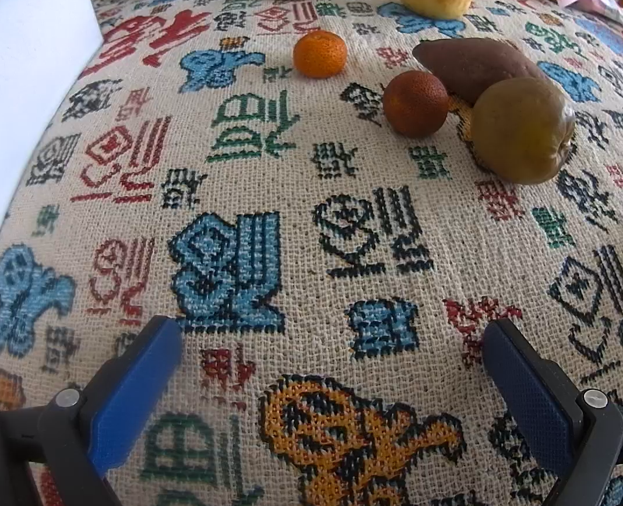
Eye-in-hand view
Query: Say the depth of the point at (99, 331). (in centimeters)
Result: 11.7
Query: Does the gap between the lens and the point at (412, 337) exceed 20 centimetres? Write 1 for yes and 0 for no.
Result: 0
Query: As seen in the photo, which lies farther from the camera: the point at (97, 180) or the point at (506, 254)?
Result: point at (97, 180)
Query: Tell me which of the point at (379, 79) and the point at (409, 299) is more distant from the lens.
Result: point at (379, 79)
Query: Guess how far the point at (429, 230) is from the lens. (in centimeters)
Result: 13.4
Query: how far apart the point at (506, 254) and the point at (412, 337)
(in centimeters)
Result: 5.2
